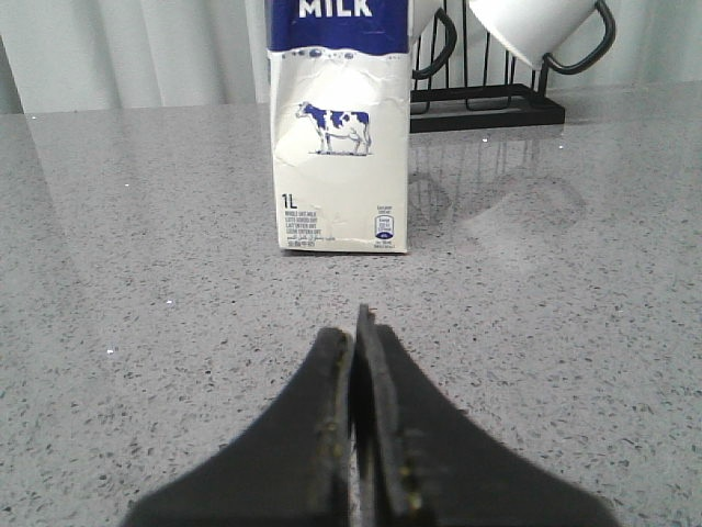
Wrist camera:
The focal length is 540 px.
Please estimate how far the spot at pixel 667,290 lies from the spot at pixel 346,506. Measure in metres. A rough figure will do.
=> roughly 0.25 metres
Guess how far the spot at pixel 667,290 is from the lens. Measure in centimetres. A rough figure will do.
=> roughly 27 centimetres
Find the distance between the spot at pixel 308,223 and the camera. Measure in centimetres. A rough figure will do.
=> roughly 30 centimetres
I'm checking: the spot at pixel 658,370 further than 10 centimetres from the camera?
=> yes
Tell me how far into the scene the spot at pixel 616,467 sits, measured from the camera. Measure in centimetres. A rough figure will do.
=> roughly 18 centimetres
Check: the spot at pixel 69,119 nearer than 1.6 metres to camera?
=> yes
